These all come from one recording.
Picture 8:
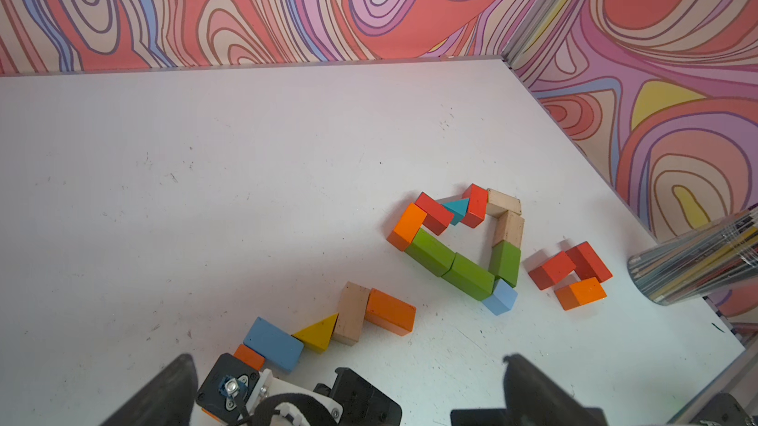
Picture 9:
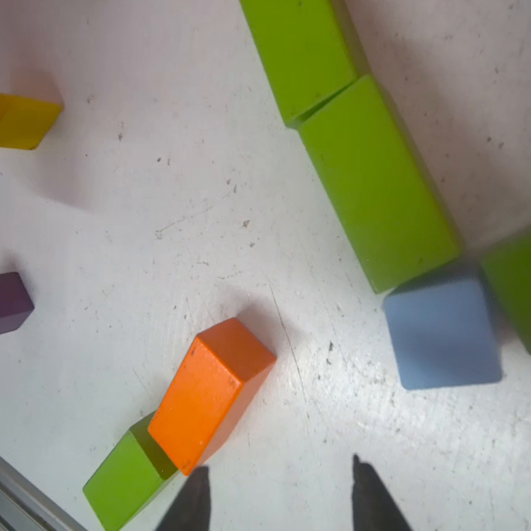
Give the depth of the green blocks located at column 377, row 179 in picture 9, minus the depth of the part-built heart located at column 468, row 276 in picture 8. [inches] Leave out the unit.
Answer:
-11.4
